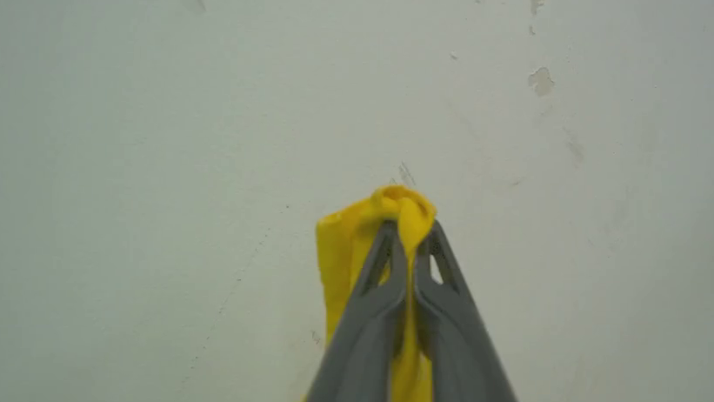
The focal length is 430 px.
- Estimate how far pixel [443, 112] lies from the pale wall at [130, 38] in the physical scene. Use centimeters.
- 14.9 centimeters
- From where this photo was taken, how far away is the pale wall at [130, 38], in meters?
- 0.195 meters
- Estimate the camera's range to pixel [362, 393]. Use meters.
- 0.066 meters
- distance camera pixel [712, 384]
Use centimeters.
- 26.9 centimeters
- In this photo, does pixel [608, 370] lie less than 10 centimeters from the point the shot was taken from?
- no
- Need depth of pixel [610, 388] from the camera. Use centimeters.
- 25.2 centimeters
